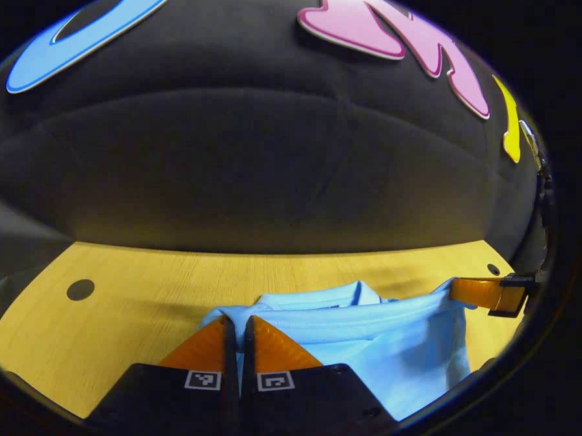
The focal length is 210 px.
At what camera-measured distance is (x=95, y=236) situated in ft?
0.80

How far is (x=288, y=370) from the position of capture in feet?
0.21

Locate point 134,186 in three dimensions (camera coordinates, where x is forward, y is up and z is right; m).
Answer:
(0.190, 0.044, -0.179)

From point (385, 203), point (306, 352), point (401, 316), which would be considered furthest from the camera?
point (385, 203)

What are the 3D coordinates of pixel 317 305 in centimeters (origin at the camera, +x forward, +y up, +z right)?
(24.3, -12.3, 3.8)

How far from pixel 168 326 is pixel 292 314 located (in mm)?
144

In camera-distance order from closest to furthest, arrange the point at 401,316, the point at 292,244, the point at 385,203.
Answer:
the point at 401,316
the point at 385,203
the point at 292,244

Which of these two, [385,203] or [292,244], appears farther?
[292,244]

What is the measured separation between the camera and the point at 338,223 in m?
0.28

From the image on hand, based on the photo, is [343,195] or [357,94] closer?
[357,94]

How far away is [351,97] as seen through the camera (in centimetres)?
16.1

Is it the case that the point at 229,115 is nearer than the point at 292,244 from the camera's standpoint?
Yes

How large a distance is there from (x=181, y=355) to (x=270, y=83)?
22.5 cm

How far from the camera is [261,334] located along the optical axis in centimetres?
10.5

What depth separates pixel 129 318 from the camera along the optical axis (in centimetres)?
16.6

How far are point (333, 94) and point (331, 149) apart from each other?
6.5cm

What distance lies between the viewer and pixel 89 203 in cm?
18.8

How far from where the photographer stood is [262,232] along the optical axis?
28.3 cm

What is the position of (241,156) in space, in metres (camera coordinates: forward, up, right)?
(0.192, 0.069, -0.046)

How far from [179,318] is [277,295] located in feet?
0.41

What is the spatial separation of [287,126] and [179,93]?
10.4cm

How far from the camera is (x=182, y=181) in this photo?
0.656ft

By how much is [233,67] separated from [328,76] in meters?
0.08
